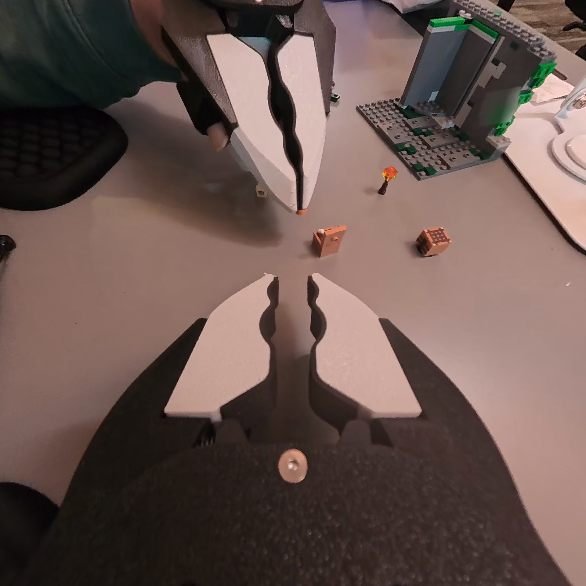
Range to the surface at <575, 522> in inches? 4.9
camera to the surface at <366, 175> distance pls
I need it in inches. 9.2
Checking: how far is the surface at <53, 182> from my camera right now in inches? 7.8
